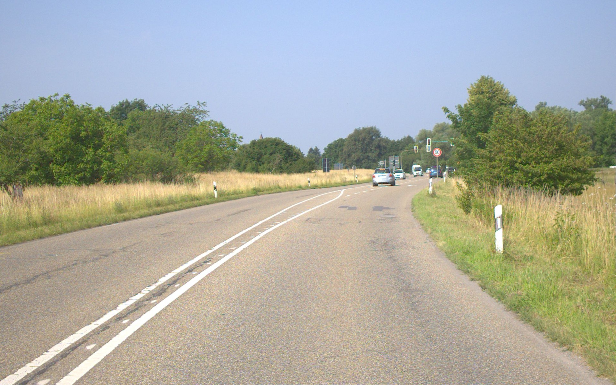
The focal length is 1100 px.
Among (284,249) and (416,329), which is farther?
(284,249)

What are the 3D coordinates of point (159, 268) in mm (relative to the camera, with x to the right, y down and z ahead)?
(-2312, 1254, 17348)

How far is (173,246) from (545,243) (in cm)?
785

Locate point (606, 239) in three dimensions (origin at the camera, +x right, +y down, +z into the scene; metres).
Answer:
(5.05, 0.86, 18.45)

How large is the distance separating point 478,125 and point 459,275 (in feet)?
187

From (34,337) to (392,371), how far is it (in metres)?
3.59

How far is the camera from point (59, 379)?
26.7 feet

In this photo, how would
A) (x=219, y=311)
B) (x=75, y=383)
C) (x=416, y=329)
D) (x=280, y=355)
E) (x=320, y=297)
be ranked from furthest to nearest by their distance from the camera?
(x=320, y=297), (x=219, y=311), (x=416, y=329), (x=280, y=355), (x=75, y=383)

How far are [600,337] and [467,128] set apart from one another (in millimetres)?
66532

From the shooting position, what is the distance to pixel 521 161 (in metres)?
35.6

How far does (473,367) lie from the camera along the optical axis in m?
9.05

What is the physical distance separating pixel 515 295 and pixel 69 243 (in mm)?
12291

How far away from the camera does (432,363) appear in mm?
9231

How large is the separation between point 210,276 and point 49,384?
828 cm

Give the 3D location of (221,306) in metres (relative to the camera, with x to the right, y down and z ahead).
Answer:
(-0.98, 1.36, 12.79)

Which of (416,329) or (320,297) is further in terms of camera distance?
(320,297)

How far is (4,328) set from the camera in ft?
35.3

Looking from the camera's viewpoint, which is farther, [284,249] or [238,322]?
[284,249]

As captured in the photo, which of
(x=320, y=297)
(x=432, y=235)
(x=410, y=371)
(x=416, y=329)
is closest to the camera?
(x=410, y=371)

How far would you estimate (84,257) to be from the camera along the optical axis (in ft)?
63.8

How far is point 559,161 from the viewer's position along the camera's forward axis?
117ft

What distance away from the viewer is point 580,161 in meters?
35.2

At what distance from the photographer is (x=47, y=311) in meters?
12.2
